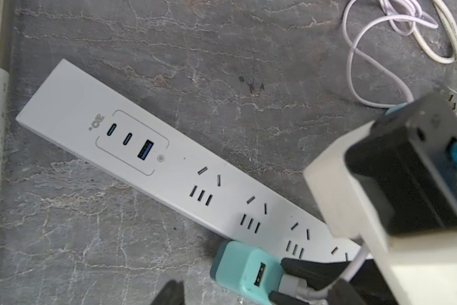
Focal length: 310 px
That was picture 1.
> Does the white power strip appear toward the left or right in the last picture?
Left.
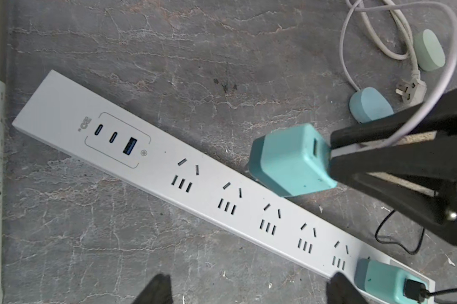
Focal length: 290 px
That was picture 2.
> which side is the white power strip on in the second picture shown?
Left.
